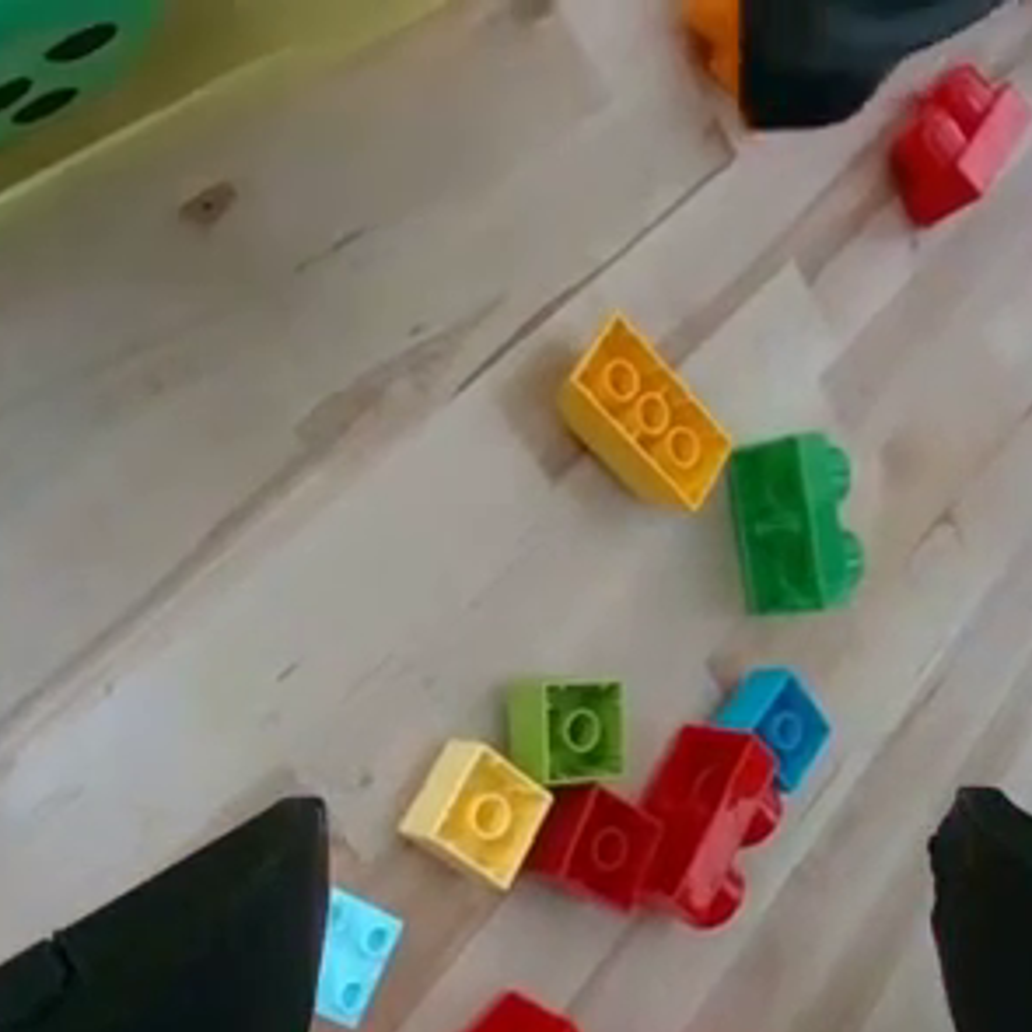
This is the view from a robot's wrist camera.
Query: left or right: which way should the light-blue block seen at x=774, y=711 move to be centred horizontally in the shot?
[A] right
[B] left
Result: [B] left
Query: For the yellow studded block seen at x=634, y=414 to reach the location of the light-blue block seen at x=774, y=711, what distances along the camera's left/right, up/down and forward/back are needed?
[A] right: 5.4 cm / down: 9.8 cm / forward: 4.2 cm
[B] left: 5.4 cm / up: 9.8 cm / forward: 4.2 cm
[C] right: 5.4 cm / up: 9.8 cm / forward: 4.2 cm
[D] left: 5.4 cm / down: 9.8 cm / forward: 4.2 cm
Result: [A] right: 5.4 cm / down: 9.8 cm / forward: 4.2 cm
